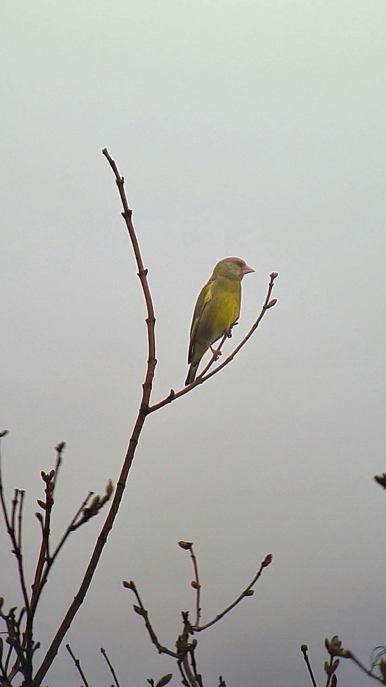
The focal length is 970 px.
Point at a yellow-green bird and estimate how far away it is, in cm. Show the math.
Location: (215, 310)
Edges: (184, 382), (238, 257)
Size in pixels = sqrt((238 - 184)^2 + (382 - 257)^2) = 136 px
Physical size: about 14.3 cm
Depth = focal length * physical size / size in pixels = 970 * 14.3 / 136 = 102.0 cm
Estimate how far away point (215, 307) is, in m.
1.02
